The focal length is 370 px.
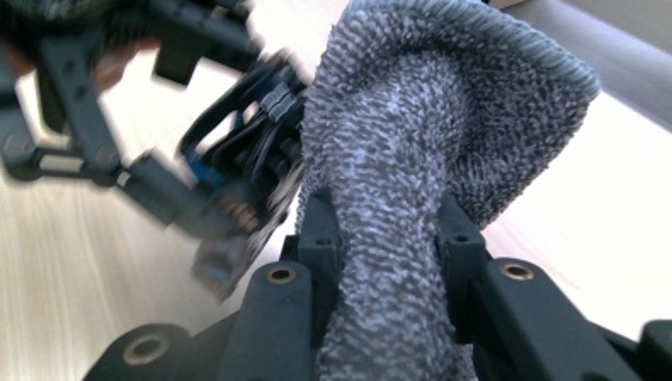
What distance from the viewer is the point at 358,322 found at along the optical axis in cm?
6.8

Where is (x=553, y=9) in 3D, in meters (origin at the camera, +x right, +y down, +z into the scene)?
(0.971, -0.807, 1.622)

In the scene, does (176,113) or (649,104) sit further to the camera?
(649,104)

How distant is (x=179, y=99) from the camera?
1.272ft

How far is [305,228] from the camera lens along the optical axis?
7.9 cm

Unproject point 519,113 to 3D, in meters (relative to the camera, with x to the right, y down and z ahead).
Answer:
(0.045, -0.019, 0.089)

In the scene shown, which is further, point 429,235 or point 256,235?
point 256,235

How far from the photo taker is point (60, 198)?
1.020 ft

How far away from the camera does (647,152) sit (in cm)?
34.6

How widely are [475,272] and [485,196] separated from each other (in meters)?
0.031

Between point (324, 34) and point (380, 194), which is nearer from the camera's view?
point (380, 194)

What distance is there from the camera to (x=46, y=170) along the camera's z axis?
0.117 m

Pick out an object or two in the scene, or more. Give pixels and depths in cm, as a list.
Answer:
- grey knitted cloth (409, 143): 8.4 cm

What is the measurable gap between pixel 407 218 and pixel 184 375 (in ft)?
0.160

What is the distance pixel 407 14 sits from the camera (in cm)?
8.2

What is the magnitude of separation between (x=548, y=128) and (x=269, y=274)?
0.239 ft

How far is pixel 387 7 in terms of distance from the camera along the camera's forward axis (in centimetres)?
8.2

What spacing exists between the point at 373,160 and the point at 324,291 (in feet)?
0.099
